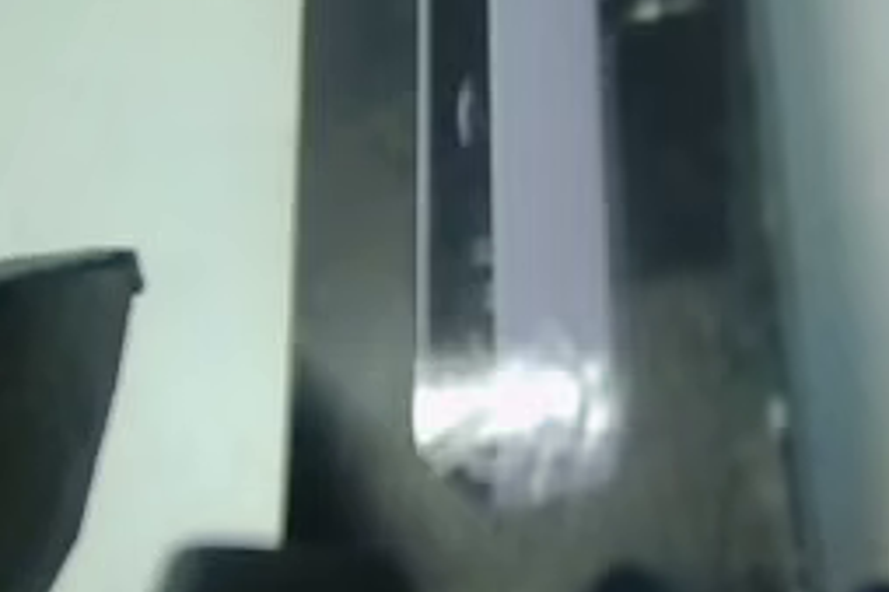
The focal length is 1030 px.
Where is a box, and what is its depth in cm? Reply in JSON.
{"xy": [544, 373], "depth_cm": 10.5}
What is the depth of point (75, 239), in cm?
16.4
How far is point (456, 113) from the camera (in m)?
0.12
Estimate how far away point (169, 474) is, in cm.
14.6
